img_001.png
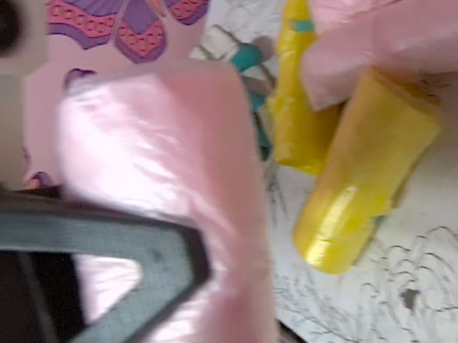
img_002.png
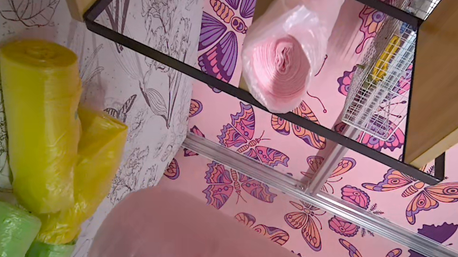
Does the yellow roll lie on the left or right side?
Left
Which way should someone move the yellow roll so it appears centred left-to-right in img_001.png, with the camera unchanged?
Left
